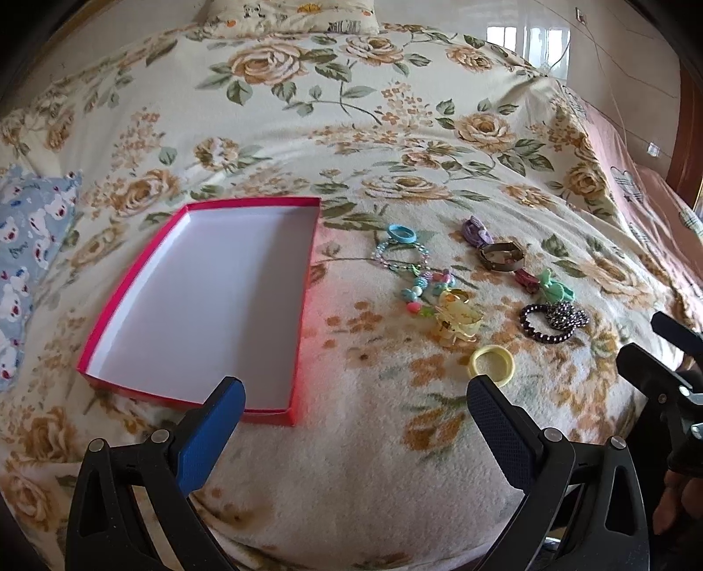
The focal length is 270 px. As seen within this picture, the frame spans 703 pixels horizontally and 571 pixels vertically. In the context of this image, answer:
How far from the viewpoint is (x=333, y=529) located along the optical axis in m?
0.118

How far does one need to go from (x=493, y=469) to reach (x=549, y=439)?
0.104m

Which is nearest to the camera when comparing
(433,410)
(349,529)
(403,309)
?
(349,529)

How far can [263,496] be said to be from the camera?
0.132 meters

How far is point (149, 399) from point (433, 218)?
38.4 cm

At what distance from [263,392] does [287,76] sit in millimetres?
626

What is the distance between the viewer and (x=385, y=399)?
177 millimetres

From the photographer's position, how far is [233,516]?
12.1 cm

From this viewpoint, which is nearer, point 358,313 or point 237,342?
point 237,342

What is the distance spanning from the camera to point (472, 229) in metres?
0.326

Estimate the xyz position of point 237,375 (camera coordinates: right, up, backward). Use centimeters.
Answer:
(-9.2, -5.8, -19.0)

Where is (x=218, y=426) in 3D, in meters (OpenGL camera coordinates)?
(-0.049, -0.044, -0.079)

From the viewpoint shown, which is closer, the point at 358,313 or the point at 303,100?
the point at 358,313

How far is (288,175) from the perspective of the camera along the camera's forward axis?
46.1 centimetres

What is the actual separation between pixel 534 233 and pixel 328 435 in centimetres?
38.6

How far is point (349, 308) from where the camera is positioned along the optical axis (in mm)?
241

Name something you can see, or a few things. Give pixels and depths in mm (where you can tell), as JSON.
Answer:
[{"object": "red box", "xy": [211, 308], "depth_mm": 236}, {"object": "jewelry", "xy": [466, 299]}]

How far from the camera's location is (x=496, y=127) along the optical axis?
55.7 cm
